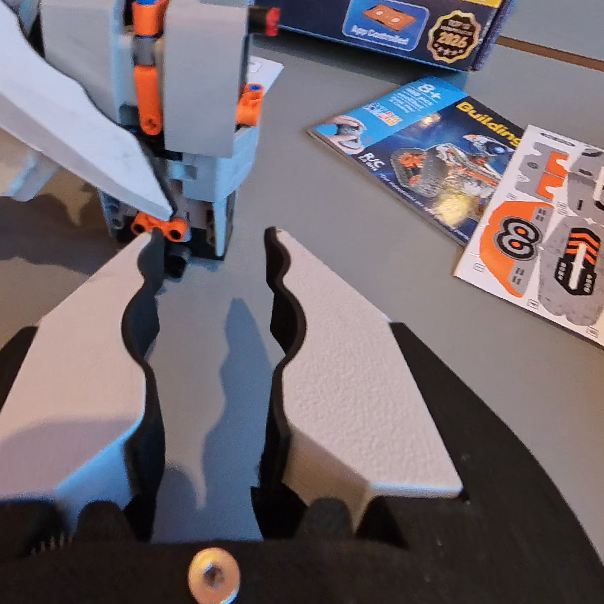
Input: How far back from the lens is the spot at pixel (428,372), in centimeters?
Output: 9 cm.
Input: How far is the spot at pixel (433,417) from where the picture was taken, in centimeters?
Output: 8 cm.
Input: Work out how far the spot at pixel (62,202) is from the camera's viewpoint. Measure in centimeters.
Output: 22 cm.
